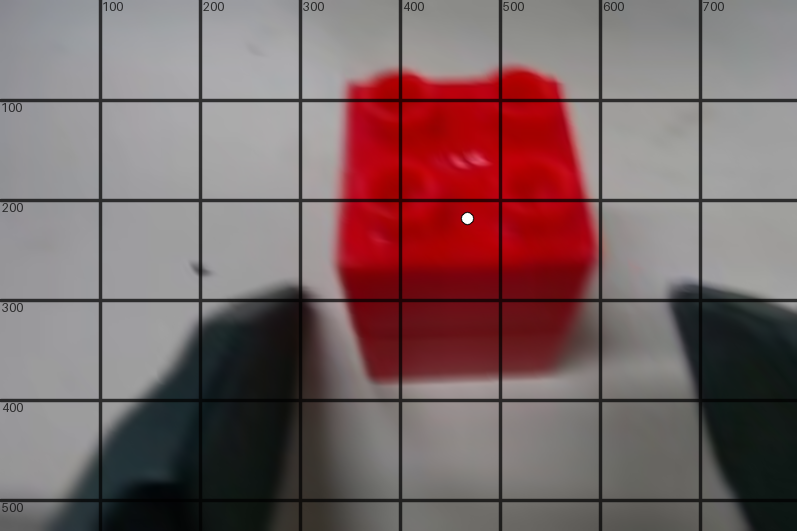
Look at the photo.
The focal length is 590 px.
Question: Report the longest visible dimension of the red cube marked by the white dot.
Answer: Approx. 1.8 inches.

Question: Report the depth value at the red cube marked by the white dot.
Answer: Approx. 2.9 inches.

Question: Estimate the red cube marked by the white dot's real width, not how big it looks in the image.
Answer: Approx. 1.2 inches.

